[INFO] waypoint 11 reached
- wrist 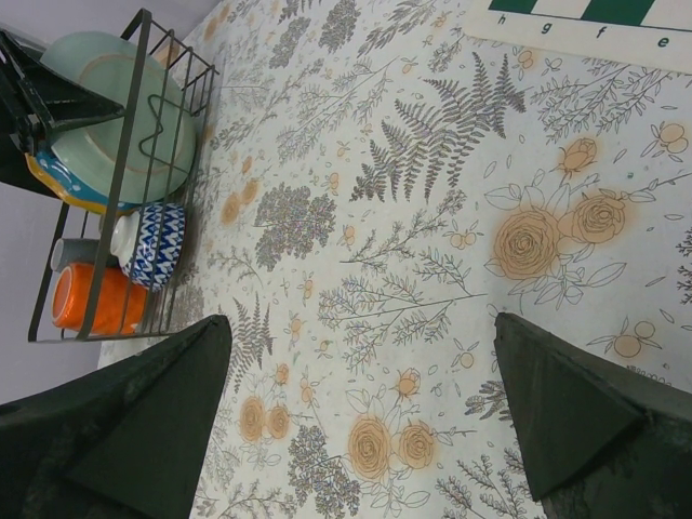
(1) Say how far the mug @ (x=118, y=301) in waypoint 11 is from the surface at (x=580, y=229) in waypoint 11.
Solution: 53.3 centimetres or so.
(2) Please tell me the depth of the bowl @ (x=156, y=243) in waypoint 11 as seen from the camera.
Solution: I'd estimate 54.4 centimetres.
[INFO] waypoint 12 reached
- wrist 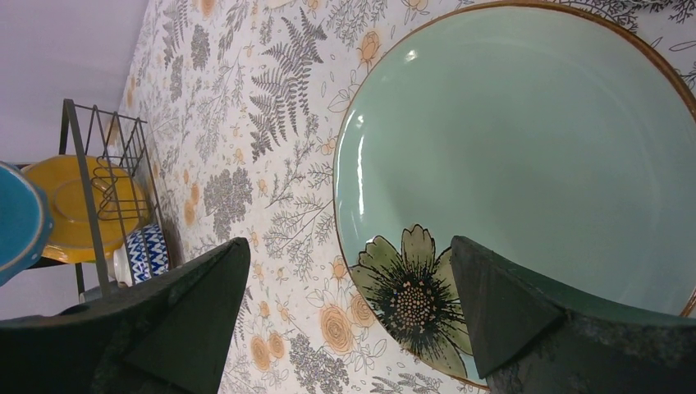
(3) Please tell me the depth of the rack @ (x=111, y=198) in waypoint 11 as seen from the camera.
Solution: Its depth is about 50.6 centimetres.
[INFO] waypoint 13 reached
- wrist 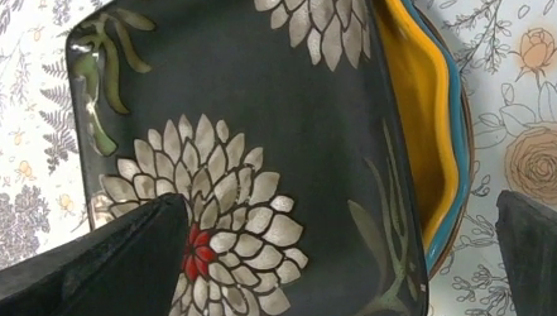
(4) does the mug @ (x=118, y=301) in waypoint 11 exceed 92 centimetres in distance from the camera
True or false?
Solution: False.
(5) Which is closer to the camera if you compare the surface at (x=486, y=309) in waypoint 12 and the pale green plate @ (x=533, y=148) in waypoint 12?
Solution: Should be the surface at (x=486, y=309) in waypoint 12.
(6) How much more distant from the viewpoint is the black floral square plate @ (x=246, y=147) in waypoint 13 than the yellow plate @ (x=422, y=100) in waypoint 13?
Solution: Looks like 4.8 centimetres.
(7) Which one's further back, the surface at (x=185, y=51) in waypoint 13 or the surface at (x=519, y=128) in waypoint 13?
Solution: The surface at (x=185, y=51) in waypoint 13 is farther.
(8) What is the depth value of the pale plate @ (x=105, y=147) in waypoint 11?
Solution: That's 53.2 centimetres.
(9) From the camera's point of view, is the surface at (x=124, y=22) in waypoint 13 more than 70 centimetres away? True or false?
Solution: False.
